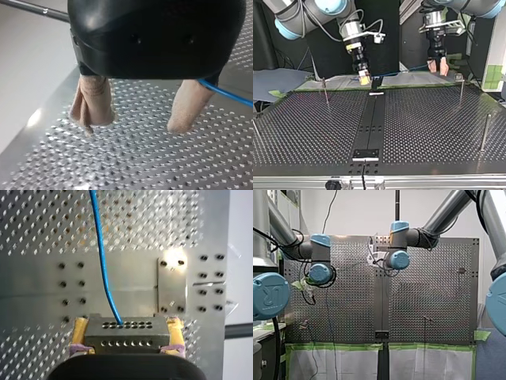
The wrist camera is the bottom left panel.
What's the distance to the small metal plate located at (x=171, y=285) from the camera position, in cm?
Approximately 41.8 cm.
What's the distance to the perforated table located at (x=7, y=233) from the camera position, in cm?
Approximately 37.8 cm.
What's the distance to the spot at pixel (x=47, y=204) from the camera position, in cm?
Approximately 37.9 cm.
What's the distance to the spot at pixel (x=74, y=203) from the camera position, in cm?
Approximately 38.4 cm.
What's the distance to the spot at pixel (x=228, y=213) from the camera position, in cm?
Approximately 41.5 cm.
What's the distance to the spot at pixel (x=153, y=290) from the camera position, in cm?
Approximately 42.0 cm.
